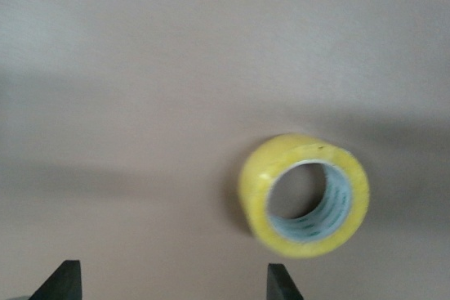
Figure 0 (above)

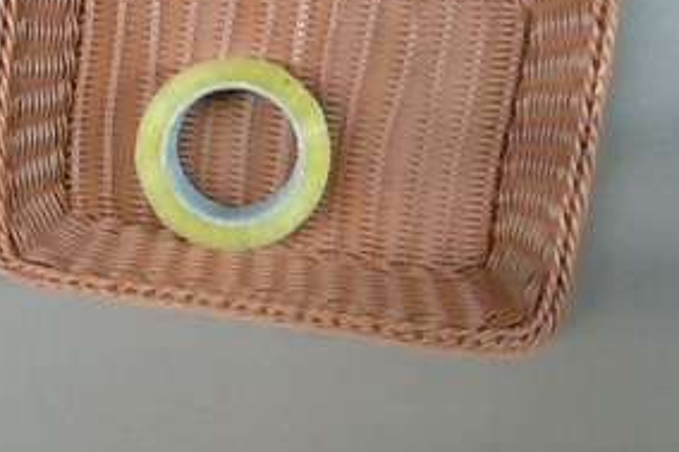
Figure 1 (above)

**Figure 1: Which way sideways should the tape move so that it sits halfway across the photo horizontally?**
right

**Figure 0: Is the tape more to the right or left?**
right

